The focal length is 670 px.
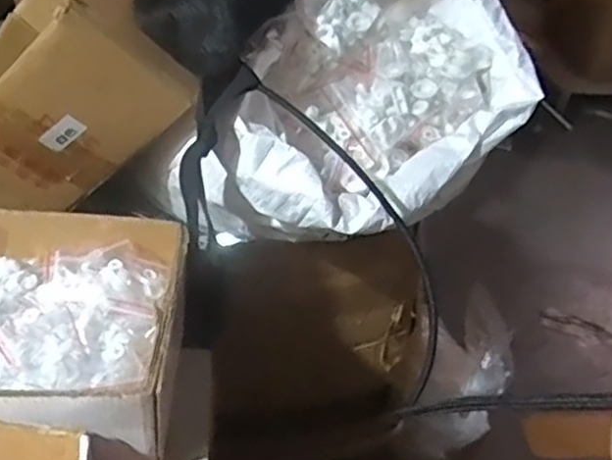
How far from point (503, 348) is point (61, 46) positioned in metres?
0.675

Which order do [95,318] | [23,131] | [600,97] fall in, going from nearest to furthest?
1. [95,318]
2. [23,131]
3. [600,97]

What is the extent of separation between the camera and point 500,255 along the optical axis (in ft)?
6.297

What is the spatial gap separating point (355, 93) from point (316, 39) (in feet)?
0.192

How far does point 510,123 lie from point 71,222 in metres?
0.367

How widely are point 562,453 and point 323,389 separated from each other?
0.937m

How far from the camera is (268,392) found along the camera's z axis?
67.8 centimetres

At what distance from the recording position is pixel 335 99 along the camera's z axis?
0.568 m

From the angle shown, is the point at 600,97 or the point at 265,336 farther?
the point at 600,97

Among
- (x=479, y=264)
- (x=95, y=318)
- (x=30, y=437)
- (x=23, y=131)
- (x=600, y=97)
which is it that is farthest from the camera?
(x=600, y=97)

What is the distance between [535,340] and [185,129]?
1.357 metres

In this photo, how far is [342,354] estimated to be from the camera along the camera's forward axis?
0.703 m

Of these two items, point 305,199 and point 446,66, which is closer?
point 305,199

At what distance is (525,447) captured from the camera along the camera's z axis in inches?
57.02

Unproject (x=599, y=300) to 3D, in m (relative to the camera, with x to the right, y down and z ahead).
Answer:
(0.805, 0.191, 1.878)

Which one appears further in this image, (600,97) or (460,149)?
(600,97)

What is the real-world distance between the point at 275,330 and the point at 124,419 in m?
0.235

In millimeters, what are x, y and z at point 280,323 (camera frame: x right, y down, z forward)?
(-23, 86, 630)

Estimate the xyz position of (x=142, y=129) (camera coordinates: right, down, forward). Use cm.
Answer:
(-13.6, -8.4, 55.2)

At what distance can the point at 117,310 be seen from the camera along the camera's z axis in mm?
476

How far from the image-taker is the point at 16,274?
0.506m

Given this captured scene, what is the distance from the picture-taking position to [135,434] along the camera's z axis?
423 mm

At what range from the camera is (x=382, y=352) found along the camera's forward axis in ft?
2.373
